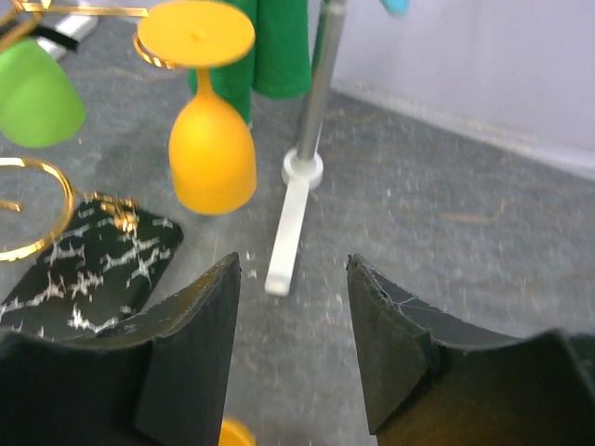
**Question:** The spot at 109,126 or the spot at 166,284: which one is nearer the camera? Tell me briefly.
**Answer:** The spot at 166,284, by the look of it.

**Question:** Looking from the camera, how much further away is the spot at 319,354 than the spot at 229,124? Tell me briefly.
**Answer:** Close to 4.4 inches.

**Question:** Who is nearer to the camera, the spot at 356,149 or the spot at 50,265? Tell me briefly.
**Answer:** The spot at 50,265.

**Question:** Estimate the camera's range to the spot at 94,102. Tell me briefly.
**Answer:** Approximately 22.3 inches.

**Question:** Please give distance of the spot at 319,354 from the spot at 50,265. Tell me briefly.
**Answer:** Approximately 13.1 inches.

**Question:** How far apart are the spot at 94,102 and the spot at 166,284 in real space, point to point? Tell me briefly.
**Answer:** It comes to 13.1 inches.

